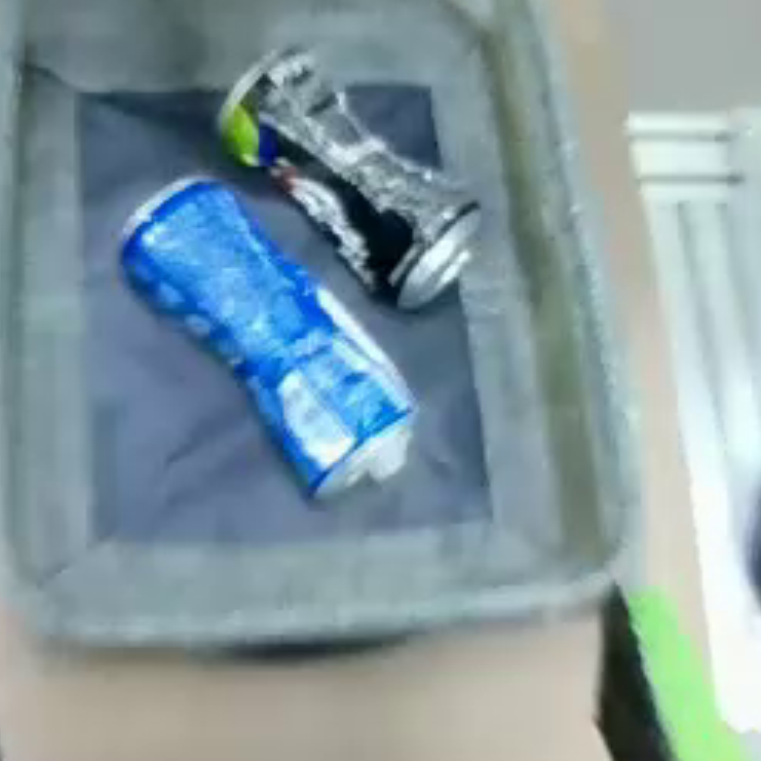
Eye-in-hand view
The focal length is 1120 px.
What is the real-world size of the blue can at its longest (cm)?
14.0 cm.

Tell me how wide the blue can is. In cm, please.
4.8 cm.

what is distance of the blue can to the camera
In cm, please.
41.6 cm.

